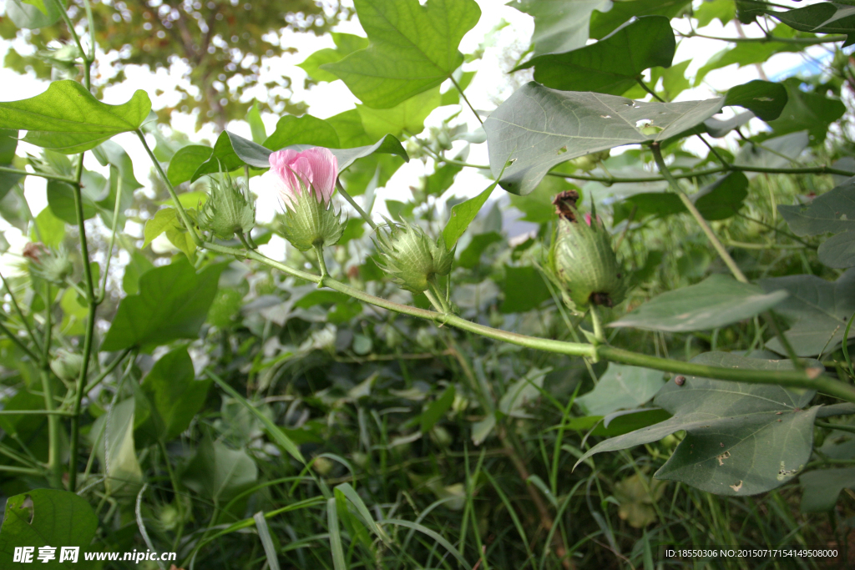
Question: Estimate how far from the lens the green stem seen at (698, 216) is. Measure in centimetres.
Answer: 23.7

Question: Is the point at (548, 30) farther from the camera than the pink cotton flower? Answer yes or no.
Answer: yes

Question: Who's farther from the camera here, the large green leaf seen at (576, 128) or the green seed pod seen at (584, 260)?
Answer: large green leaf

